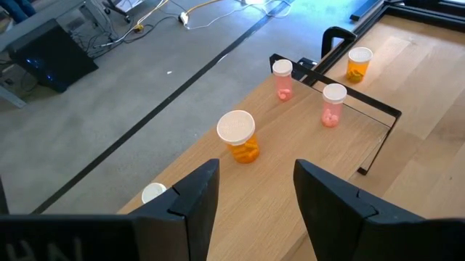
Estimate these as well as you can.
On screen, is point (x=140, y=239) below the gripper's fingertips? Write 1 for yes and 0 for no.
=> 1
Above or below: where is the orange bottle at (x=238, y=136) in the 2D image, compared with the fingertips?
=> above
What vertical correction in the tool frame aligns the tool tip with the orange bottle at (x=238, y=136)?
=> down 4.2cm
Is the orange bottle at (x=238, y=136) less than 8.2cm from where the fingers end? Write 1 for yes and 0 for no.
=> 0
